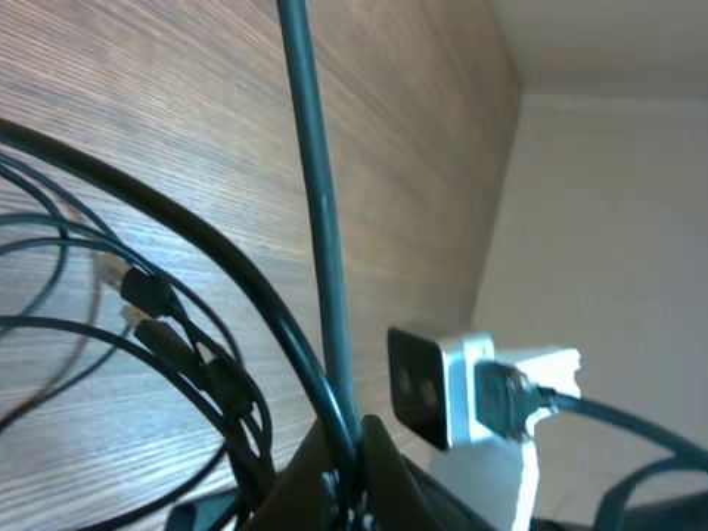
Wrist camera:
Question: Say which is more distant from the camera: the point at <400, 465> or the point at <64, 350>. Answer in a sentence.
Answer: Comparing the point at <400, 465> with the point at <64, 350>, the object at greater depth is the point at <64, 350>.

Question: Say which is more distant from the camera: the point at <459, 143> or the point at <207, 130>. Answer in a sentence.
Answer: Comparing the point at <459, 143> with the point at <207, 130>, the object at greater depth is the point at <459, 143>.

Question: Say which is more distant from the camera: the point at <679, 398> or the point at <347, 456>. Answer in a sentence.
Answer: Comparing the point at <679, 398> with the point at <347, 456>, the object at greater depth is the point at <679, 398>.

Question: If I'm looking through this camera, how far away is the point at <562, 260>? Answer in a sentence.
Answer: From the lens, the point at <562, 260> is about 0.870 m away.

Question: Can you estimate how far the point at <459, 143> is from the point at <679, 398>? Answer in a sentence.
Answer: Taking depth into account, the point at <679, 398> and the point at <459, 143> are 0.550 m apart.

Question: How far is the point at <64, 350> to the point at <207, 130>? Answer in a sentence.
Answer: In the real scene, the point at <64, 350> and the point at <207, 130> are separated by 0.143 m, point to point.

